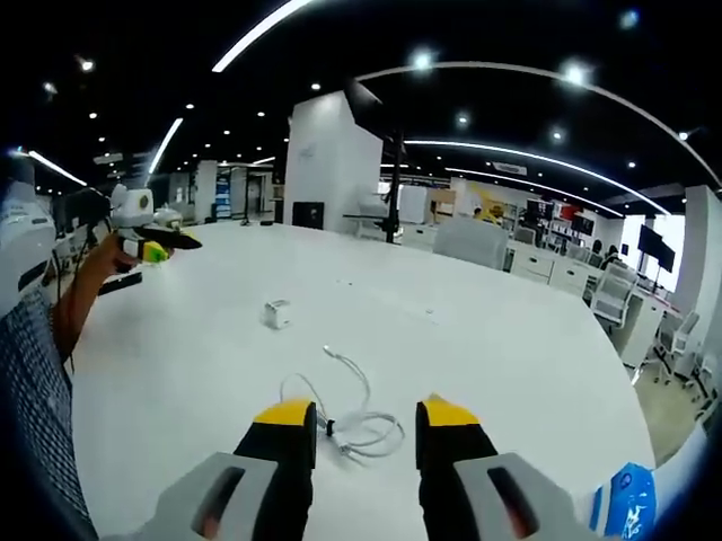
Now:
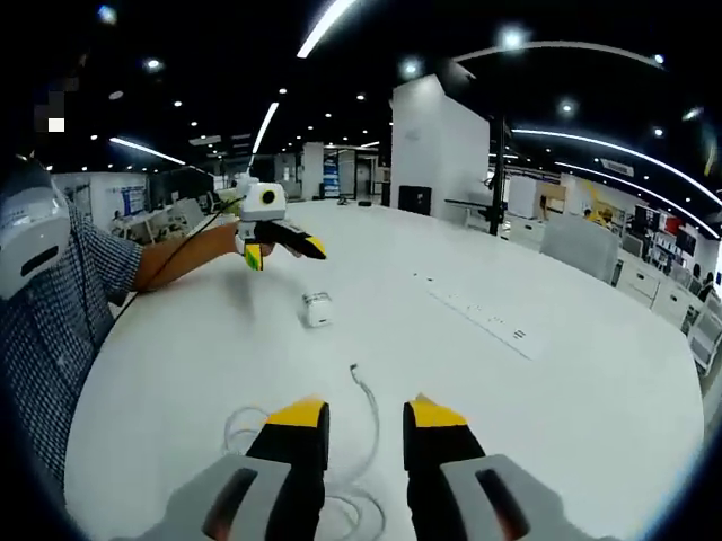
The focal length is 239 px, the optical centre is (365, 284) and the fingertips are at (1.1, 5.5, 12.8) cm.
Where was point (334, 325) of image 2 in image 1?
[295, 323]
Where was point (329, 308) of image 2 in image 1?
[289, 311]
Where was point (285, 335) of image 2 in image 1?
[259, 337]
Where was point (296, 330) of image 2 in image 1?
[263, 332]
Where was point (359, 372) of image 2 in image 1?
[332, 349]
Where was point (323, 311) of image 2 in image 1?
[285, 314]
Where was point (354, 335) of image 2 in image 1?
[314, 328]
